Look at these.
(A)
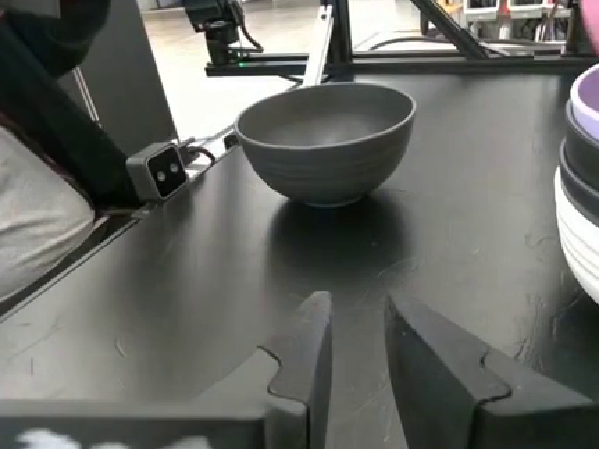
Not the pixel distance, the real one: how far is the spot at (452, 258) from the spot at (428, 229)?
0.038 m.

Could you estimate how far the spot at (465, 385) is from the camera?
0.061 m.

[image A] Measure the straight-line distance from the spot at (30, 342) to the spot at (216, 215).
0.175 m.

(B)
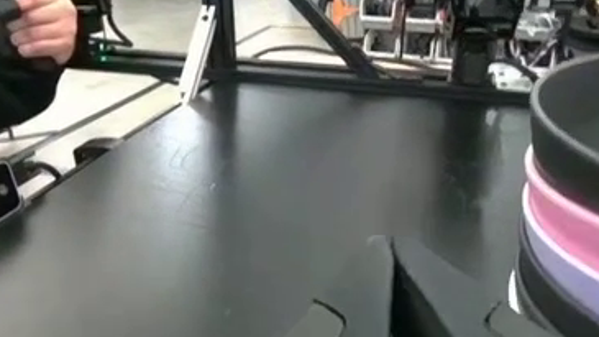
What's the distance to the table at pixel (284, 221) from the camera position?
0.436 m.

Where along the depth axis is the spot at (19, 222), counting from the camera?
0.438 m.

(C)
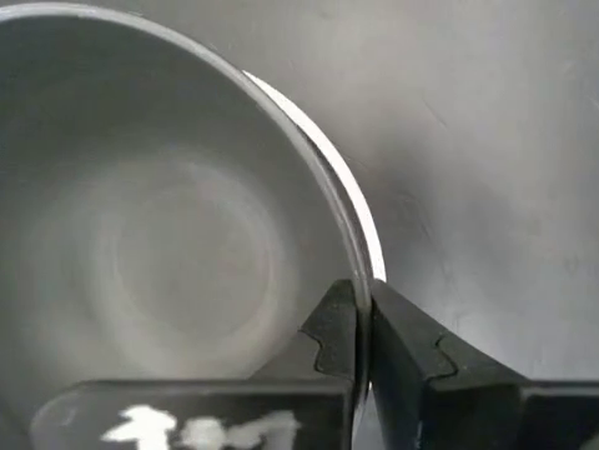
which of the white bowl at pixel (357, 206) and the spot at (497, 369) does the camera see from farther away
The white bowl at pixel (357, 206).

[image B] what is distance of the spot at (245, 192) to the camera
0.481 m.

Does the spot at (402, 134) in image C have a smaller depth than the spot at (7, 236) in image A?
Yes.

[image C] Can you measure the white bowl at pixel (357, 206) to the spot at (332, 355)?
0.125 m.

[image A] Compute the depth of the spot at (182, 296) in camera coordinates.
0.316 m.

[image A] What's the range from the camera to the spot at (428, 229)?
0.342 m.

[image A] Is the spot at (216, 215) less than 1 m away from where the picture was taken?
Yes.

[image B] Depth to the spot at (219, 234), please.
0.419 m.

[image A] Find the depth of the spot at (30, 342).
0.298 m.

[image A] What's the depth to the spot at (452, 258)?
0.310 m.

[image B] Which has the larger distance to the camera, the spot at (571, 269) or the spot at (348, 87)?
The spot at (348, 87).

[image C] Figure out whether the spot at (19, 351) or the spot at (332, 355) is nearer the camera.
The spot at (332, 355).

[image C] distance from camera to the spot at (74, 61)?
0.115 m.

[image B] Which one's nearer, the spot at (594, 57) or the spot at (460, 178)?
The spot at (594, 57).

